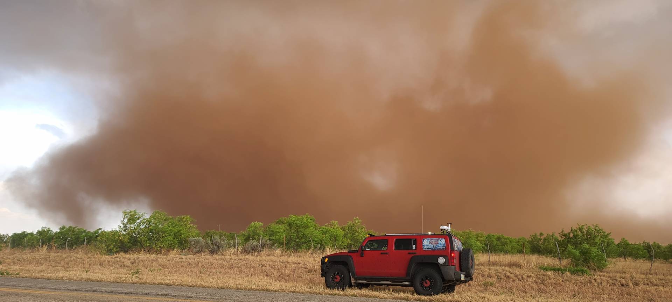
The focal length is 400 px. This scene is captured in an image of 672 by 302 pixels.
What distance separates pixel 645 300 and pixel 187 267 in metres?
21.0

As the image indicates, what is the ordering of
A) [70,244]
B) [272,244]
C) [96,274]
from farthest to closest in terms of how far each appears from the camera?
[70,244]
[272,244]
[96,274]

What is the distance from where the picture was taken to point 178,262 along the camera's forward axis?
23453 millimetres

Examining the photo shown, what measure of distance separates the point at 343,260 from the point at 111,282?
358 inches

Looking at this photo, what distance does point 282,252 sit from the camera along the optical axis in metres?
30.4

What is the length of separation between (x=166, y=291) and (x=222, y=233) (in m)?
59.4

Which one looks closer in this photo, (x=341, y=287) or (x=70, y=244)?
(x=341, y=287)

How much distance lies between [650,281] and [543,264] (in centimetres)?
466

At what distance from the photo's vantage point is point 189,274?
20.0 m

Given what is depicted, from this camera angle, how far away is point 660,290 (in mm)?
15750

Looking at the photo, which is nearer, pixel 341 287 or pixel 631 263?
pixel 341 287

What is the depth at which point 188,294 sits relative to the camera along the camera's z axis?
1231 centimetres

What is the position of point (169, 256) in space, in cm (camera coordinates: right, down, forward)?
(-1151, 729, 2739)

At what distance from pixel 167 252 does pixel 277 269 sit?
1329cm

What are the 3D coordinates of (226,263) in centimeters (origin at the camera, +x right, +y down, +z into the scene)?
(-637, 660, 2309)

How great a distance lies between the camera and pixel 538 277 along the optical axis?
1827cm

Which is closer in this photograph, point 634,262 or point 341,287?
point 341,287

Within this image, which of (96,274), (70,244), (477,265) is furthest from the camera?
(70,244)

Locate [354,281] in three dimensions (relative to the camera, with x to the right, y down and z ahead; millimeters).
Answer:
(692, 4816, 14594)

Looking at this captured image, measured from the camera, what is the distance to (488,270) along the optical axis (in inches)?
778

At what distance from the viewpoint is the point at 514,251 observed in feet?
233

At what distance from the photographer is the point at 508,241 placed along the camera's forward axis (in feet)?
255

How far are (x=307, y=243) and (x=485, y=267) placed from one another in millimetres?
19725
